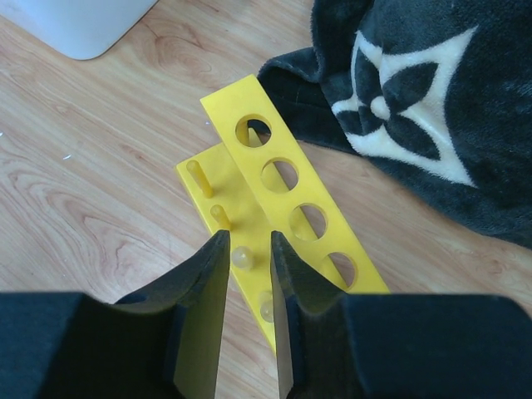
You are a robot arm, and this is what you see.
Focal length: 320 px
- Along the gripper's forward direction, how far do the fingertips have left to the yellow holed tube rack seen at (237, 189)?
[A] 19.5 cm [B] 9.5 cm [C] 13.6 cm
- [B] 9.5 cm
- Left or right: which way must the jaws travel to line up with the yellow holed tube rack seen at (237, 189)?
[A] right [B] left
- [B] left
